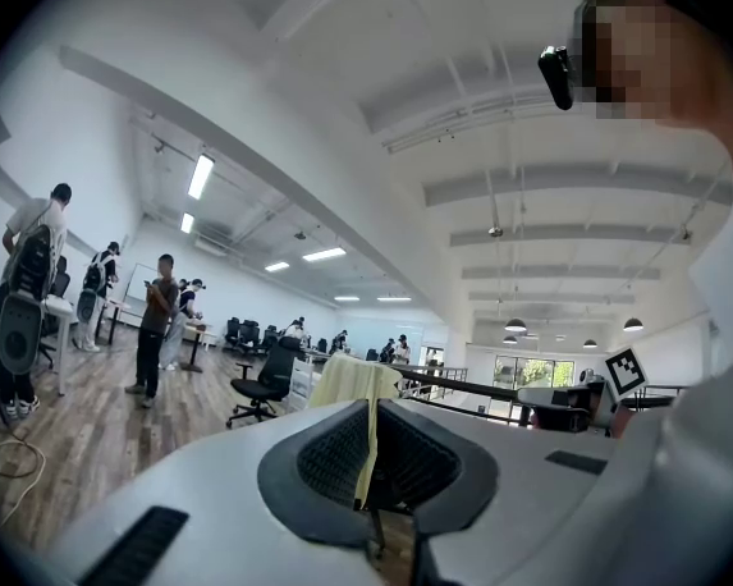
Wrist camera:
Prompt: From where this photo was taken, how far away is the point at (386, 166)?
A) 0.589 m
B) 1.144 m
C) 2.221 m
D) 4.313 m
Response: C

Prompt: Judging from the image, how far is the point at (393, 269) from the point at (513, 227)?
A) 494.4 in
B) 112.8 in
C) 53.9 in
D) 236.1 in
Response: B

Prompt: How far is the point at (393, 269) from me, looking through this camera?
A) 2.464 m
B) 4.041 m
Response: A

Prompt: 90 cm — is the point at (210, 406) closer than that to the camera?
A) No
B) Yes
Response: A

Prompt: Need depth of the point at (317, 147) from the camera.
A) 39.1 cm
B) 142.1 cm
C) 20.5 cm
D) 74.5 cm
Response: B

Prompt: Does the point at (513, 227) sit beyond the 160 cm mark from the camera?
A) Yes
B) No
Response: A

